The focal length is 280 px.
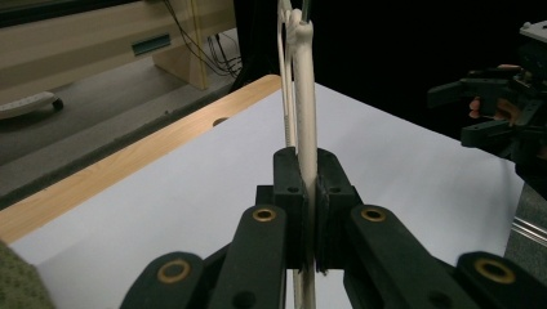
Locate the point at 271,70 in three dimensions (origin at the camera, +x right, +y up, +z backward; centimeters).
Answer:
(-0.5, 49.4, -164.5)

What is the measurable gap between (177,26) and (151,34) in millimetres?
154

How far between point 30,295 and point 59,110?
177.0 centimetres

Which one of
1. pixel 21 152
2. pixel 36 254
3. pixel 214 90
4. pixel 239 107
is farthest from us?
pixel 214 90

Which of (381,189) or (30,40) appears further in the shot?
(30,40)

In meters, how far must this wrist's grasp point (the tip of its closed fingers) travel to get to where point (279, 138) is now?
0.425

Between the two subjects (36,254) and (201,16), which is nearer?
(36,254)

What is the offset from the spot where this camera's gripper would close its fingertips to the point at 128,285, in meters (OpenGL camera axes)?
(-0.181, -0.149, -0.216)

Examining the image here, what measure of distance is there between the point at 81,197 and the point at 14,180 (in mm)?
1170

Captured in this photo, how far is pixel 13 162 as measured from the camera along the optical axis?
1321mm

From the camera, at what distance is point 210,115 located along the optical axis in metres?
0.619

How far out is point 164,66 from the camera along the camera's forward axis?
2.005 metres

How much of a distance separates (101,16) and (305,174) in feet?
4.968

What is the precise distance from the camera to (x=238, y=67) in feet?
6.624

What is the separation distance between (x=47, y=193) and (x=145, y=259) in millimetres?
234

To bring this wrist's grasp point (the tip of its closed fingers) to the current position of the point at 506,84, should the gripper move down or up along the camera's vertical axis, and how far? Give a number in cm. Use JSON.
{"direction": "up", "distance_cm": 8.6}

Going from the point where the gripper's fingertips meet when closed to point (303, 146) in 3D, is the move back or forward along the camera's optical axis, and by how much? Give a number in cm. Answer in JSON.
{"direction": "back", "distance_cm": 2.5}

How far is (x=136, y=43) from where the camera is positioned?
4.584ft

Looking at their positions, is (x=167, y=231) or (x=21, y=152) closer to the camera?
(x=167, y=231)

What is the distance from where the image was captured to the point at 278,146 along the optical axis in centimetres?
51.8

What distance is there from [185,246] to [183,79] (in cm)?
175.5

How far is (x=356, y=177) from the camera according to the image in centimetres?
46.6

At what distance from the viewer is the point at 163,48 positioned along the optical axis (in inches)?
59.79

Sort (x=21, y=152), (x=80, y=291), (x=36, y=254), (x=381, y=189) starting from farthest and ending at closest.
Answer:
(x=21, y=152) → (x=381, y=189) → (x=36, y=254) → (x=80, y=291)

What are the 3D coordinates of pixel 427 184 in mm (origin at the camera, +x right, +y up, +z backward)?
(254, -51, -454)

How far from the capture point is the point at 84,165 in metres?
1.325

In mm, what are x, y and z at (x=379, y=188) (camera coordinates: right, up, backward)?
(172, -56, -447)
